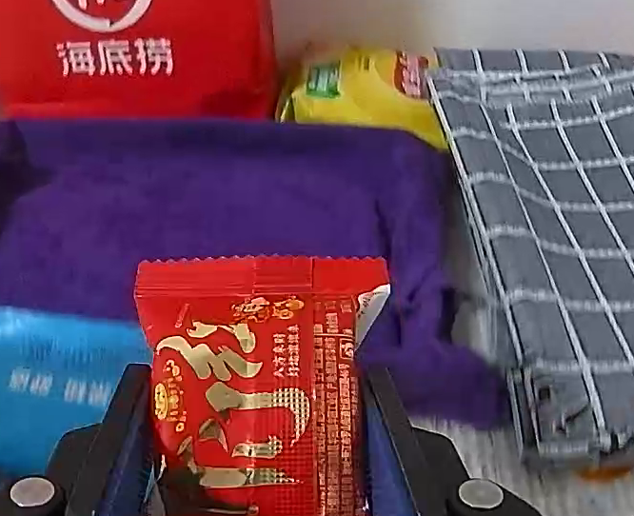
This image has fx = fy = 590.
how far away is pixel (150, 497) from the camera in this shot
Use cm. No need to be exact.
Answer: 10 cm
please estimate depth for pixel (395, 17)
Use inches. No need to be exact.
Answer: 19 in
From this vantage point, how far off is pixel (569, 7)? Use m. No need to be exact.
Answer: 0.47 m
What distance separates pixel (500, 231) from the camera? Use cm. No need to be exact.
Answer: 32 cm
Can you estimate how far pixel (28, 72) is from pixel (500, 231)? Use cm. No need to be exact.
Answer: 37 cm
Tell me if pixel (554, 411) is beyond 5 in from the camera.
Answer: Yep
